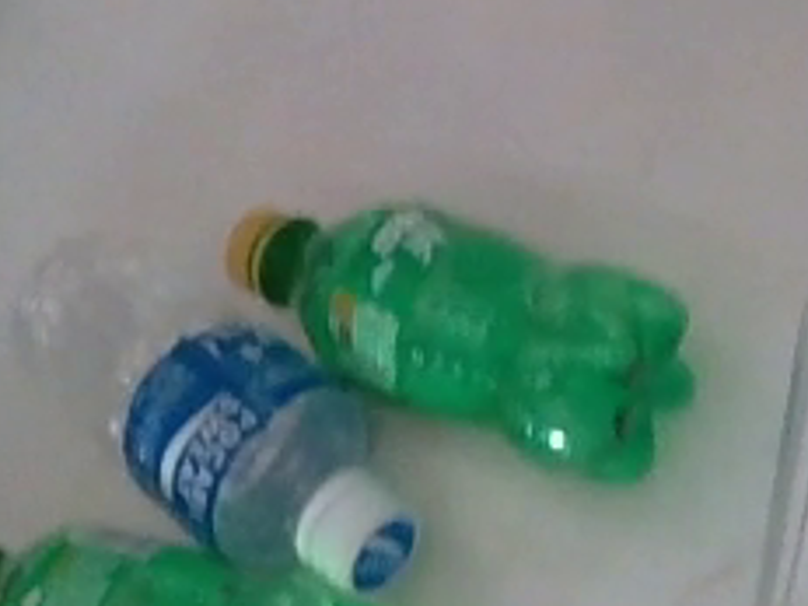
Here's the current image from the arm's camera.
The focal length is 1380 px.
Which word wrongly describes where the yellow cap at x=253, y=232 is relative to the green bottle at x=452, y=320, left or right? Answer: Right
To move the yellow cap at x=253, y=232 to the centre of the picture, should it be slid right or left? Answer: Right
